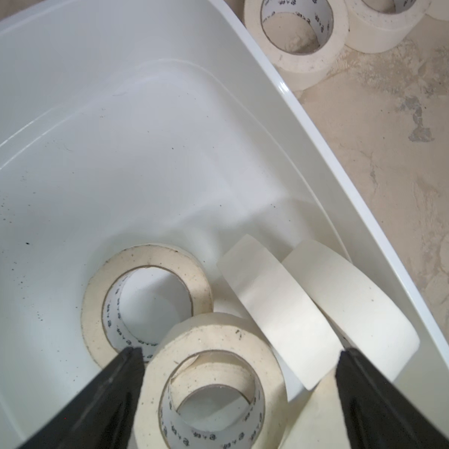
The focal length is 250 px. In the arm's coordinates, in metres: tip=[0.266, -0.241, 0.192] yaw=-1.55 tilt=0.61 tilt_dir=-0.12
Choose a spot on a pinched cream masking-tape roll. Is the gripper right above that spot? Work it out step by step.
Pinched cream masking-tape roll: at (213, 332)
Spot straight below the gripper: (227, 292)
Gap right in the image ~ -0.013 m
Gap up in the image ~ -0.016 m
Image right, in the arm's axes = (cos(yaw), sin(yaw)) = (cos(-1.55), sin(-1.55)) = (0.021, -1.000)
Image up, in the arm's axes = (-sin(yaw), cos(yaw)) = (1.000, 0.021)
Move = gap right * image right + gap up * image up = -0.013 * (0.021, -1.000) + (-0.016) * (1.000, 0.021) = (-0.016, 0.013) m
New position = tip + move = (0.266, -0.241) + (-0.016, 0.013) = (0.250, -0.228) m
Distance to move = sqrt((-0.016)**2 + 0.013**2) = 0.021 m
Lined up (within 0.02 m)? 0.021 >= 0.02, so no
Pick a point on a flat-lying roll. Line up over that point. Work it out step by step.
Flat-lying roll: at (378, 30)
Spot straight below the gripper: (227, 292)
Gap right in the image ~ 0.161 m
Gap up in the image ~ 0.264 m
Image right, in the arm's axes = (cos(yaw), sin(yaw)) = (cos(-1.55), sin(-1.55)) = (0.021, -1.000)
Image up, in the arm's axes = (-sin(yaw), cos(yaw)) = (1.000, 0.021)
Move = gap right * image right + gap up * image up = 0.161 * (0.021, -1.000) + 0.264 * (1.000, 0.021) = (0.267, -0.155) m
New position = tip + move = (0.266, -0.241) + (0.267, -0.155) = (0.533, -0.396) m
Distance to move = sqrt(0.267**2 + (-0.155)**2) = 0.309 m
Lined up before moving (within 0.02 m)? 0.309 >= 0.02, so no
